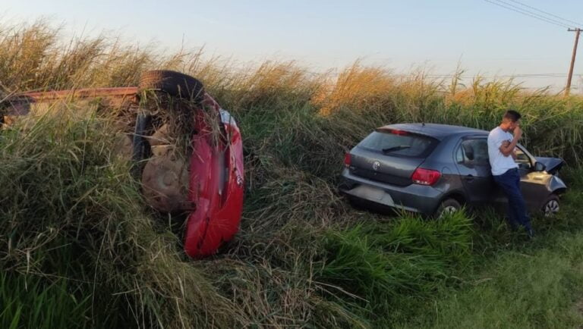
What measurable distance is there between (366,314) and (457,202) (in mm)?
2758

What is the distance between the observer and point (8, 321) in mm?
2586

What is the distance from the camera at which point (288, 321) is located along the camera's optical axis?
3.56 metres

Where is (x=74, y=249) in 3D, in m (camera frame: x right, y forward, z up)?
(-1.38, 3.12, -0.54)

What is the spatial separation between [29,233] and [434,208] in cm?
449

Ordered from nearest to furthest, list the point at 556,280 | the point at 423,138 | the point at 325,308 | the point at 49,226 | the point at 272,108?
the point at 49,226 → the point at 325,308 → the point at 556,280 → the point at 423,138 → the point at 272,108

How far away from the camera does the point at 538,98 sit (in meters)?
12.2

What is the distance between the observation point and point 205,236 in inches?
153

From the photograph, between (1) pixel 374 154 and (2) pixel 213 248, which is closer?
(2) pixel 213 248

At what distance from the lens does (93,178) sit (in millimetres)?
3094

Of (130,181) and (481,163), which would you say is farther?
(481,163)

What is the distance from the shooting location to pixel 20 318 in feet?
8.68

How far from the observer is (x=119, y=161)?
3225 mm

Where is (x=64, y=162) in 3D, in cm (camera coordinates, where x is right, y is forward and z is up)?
(-140, 304, 1)

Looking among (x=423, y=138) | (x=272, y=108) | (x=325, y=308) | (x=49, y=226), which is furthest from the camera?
(x=272, y=108)

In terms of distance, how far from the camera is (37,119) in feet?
10.6

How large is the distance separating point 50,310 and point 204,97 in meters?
2.11

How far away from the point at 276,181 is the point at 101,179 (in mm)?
3277

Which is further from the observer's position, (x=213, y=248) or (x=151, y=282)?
(x=213, y=248)

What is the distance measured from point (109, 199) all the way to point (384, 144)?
4259 millimetres

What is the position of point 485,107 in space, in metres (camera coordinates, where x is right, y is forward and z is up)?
(4.59, 11.60, 1.36)

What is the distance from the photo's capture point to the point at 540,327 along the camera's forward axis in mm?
3934

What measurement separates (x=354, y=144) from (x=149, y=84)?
509 centimetres
